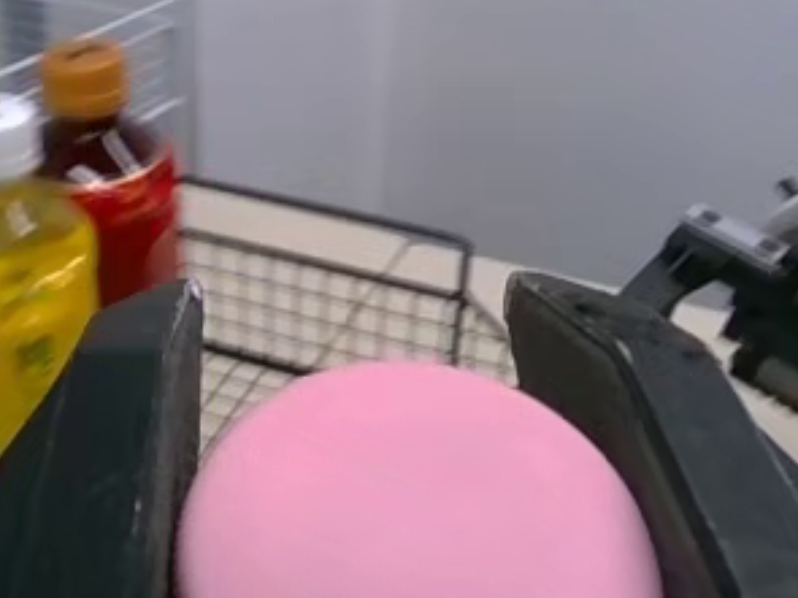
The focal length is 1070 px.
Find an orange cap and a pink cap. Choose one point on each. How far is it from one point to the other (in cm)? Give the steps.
Orange cap: at (82, 69), depth ≈ 35.1 cm
Pink cap: at (417, 583), depth ≈ 6.5 cm
Offset across the image ≈ 9.6 cm
Depth offset = 35.1 − 6.5 = 28.6 cm
Total distance = √(offset across the image² + depth offset²) = √(9.6² + 28.6²) = 30.2 cm
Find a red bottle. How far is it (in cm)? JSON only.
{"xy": [112, 163], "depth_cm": 35.8}
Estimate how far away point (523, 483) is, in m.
0.070
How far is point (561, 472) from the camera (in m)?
0.071
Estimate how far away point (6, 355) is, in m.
0.312
